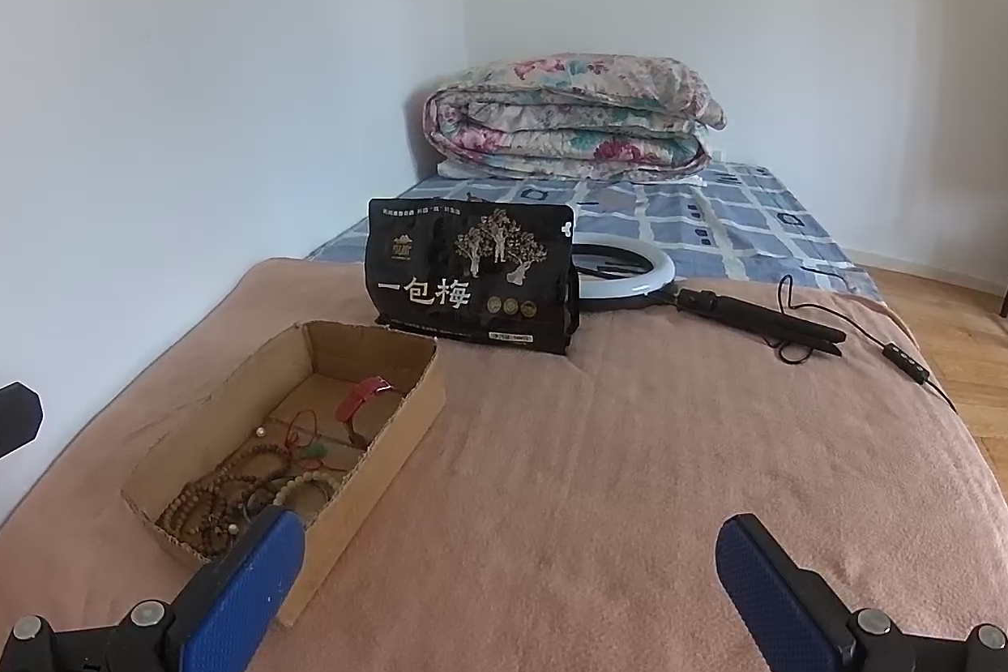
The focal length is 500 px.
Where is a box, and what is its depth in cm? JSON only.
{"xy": [314, 362], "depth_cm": 49.4}
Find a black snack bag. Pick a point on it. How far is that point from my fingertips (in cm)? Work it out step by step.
Where the fingertips would meet: at (508, 501), depth ≈ 12.9 cm
Black snack bag: at (481, 271), depth ≈ 51.4 cm
Forward = object depth - fingertip depth = 51.4 - 12.9 = 38.5 cm
Right of the fingertips ≈ -2.5 cm
Down from the fingertips ≈ -13.2 cm
Total distance = √(forward² + right² + down²) = √(38.5² + (-2.5)² + (-13.2)²) = 40.8 cm
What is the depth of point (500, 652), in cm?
25.8
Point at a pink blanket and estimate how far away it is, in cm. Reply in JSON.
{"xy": [526, 663], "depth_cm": 25.1}
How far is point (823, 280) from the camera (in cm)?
67.1
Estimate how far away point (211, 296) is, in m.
0.66
